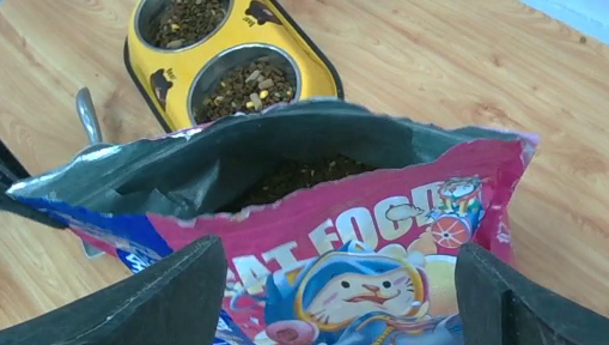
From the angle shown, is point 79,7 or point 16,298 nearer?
point 16,298

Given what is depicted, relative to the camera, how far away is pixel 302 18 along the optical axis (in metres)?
0.70

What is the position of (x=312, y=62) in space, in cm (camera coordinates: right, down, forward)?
(1.2, -13.4, 63.5)

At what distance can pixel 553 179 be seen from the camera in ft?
1.69

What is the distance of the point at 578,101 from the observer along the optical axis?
542mm

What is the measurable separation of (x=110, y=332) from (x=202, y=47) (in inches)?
23.90

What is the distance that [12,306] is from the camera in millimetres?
631

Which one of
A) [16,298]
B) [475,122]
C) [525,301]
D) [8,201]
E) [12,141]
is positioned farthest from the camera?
[12,141]

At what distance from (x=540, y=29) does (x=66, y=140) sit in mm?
623

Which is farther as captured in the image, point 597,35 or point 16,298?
point 16,298

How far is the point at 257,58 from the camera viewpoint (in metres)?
0.65

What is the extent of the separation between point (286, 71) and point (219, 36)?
0.331 ft

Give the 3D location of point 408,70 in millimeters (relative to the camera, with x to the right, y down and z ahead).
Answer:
(127, -124, 619)

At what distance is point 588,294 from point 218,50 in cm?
49.6

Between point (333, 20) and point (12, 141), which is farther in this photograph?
point (12, 141)

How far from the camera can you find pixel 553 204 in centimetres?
50.4

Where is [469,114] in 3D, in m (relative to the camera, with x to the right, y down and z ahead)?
(0.189, -0.066, 0.572)

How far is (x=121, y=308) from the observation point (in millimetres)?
97

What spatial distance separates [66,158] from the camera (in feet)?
2.31

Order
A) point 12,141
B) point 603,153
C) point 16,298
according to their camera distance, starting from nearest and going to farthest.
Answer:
point 603,153 → point 16,298 → point 12,141

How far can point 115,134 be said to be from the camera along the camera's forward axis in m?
0.70

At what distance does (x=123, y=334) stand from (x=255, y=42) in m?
0.58

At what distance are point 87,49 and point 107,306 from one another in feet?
2.49
